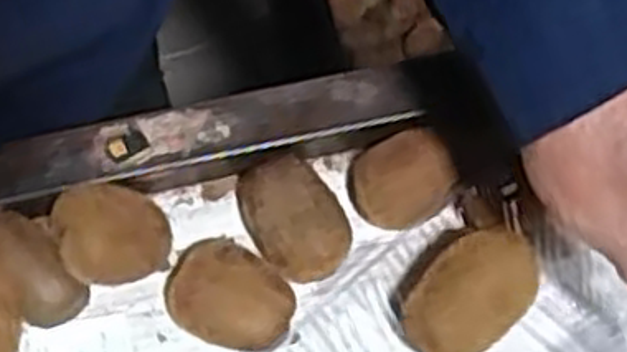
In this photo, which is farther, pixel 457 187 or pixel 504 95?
pixel 457 187

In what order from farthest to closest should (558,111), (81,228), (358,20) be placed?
(358,20), (81,228), (558,111)

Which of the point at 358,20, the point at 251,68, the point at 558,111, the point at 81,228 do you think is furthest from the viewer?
the point at 251,68

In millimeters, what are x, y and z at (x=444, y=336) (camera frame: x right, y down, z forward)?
(58, 70, 482)

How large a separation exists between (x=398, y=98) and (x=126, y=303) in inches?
6.41

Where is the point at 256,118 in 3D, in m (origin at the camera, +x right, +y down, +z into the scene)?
(-0.027, -0.027, 0.523)

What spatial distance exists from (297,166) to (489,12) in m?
0.144

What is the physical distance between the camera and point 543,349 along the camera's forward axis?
0.520 m

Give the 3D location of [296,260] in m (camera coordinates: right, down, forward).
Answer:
(-0.008, 0.039, 0.503)

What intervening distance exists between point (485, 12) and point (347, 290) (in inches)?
6.63

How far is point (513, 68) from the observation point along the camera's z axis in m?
0.401

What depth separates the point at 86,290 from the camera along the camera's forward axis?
0.506 m

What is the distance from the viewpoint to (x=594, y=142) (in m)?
0.391

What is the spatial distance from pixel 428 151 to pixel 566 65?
0.129m

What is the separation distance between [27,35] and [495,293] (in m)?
0.228

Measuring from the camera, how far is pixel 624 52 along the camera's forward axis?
0.398m

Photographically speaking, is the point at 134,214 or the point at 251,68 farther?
the point at 251,68

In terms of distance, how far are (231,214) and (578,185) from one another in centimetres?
20.1

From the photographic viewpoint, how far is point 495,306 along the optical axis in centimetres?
48.0

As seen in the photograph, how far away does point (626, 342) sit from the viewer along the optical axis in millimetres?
516

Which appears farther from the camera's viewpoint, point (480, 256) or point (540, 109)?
point (480, 256)

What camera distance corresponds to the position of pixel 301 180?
510 mm

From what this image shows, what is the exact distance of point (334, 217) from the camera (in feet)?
1.668
